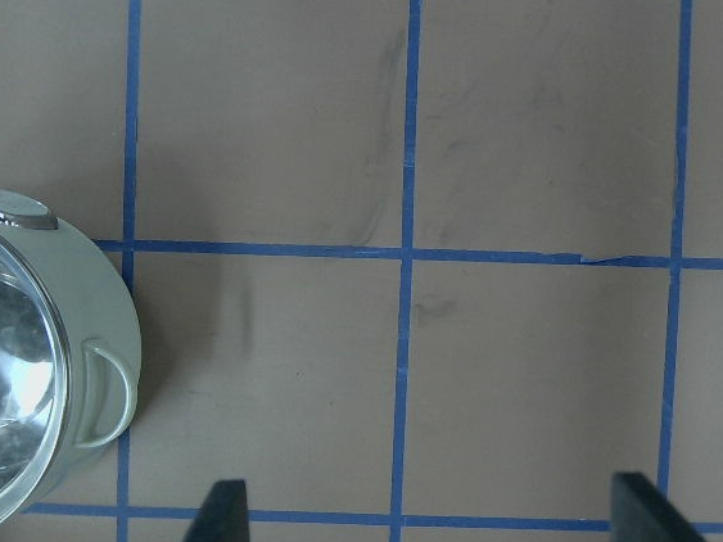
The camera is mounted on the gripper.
- Need to know the nearer one: point (397,108) or point (87,405). Return JSON.
- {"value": "point (87,405)"}
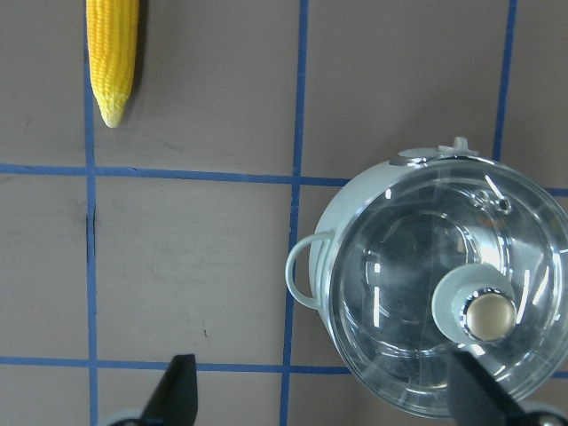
- Need to know the nearer one: point (95,175) or point (476,382). Return JSON.
- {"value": "point (476,382)"}
